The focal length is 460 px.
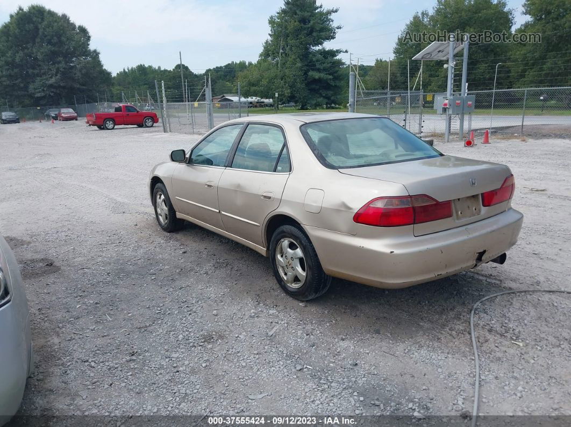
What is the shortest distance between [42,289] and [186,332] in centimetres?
181

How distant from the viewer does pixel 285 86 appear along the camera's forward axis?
55.8 m

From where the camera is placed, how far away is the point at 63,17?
6241 centimetres

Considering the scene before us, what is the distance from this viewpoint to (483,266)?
4.60 meters

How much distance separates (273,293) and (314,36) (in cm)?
5582

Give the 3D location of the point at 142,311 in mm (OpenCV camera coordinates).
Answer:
(-1240, 847, 3980)

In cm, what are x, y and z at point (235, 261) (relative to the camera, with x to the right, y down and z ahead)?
(-55, 53, 505)

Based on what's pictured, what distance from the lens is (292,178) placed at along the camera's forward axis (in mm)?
3871

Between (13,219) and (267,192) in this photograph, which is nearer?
(267,192)

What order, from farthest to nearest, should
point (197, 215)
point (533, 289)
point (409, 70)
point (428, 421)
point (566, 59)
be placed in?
point (409, 70)
point (566, 59)
point (197, 215)
point (533, 289)
point (428, 421)

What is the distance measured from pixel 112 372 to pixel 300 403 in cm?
131

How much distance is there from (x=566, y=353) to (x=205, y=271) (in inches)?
128

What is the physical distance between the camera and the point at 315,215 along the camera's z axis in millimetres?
3551

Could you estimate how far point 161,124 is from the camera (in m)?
35.5

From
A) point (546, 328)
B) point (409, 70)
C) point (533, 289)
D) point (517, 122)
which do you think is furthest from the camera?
point (409, 70)

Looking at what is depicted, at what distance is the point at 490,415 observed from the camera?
2572mm

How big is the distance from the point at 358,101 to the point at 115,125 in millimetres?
19951

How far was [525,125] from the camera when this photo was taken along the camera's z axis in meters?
20.3

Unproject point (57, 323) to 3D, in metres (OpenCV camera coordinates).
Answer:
(-1.88, 0.91, 3.80)

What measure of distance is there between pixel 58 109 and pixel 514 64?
1893 inches

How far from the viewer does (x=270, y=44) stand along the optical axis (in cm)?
6088

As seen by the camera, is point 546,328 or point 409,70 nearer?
point 546,328

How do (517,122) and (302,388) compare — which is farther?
(517,122)
